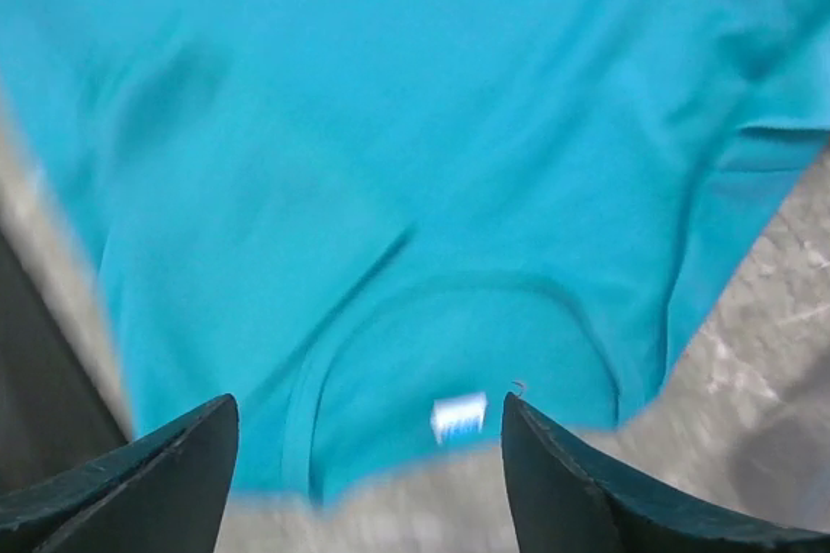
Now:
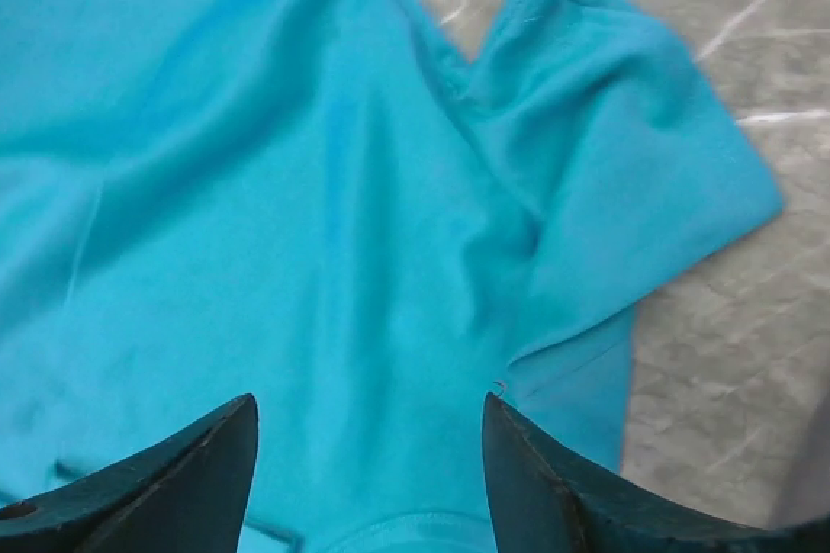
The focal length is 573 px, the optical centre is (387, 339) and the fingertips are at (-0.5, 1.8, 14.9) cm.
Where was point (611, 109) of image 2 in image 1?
out of view
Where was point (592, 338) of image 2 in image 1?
[793, 146]
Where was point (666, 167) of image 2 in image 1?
out of view
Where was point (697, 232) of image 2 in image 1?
out of view
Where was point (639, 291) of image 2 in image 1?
out of view
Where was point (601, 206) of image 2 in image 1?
out of view
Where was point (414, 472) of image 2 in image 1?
[559, 214]
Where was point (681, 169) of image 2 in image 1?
out of view
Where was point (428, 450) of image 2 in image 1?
[584, 200]
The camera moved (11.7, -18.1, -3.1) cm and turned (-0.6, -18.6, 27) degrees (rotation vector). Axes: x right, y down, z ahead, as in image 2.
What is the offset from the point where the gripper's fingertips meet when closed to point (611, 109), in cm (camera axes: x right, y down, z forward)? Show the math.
In image 1: out of view, so can't triangulate
Estimated depth ≈ 21.3 cm
Right of the camera = (x − centre x) × depth / focal length = (611 − 387) × 21.3 / 573 = 8.3 cm
Down from the camera = (y − centre y) × depth / focal length = (109 − 339) × 21.3 / 573 = -8.5 cm
Offset = (right, down, depth) − fingertips = (8.3, -8.5, 21.3) − (-0.5, 1.8, 14.9) = (8.8, -10.3, 6.4) cm
Would the fingertips close on that exact spot? no
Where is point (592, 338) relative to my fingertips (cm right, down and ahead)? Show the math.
In image 1: (793, 146)
Lens distortion: small
With the camera's turn undone = (793, 146) rotated by (0.6, 18.6, -27) degrees = (959, -195)
Disparity in y = -195 − 338 = -533 px
Pixels from centre = -195 − 339 = -534 px
Depth = (focal length × move down − pixels from centre × move ahead) / disparity = (573 × (-18.1) − (-534) × (-3.1)) / (-533) = (-10371.3 − 1655.4) / (-533) = -12026.7 / (-533) = 22.6 cm
Right of the camera = (x − centre x) × depth / focal length = (592 − 387) × 22.6 / 573 = 8.1 cm
Down from the camera = (y − centre y) × depth / focal length = (338 − 339) × 22.6 / 573 = 0.0 cm
Offset = (right, down, depth) − fingertips = (8.1, 0.0, 22.6) − (-0.5, 1.8, 14.9) = (8.6, -1.8, 7.7) cm
Would the fingertips close on that exact spot? no
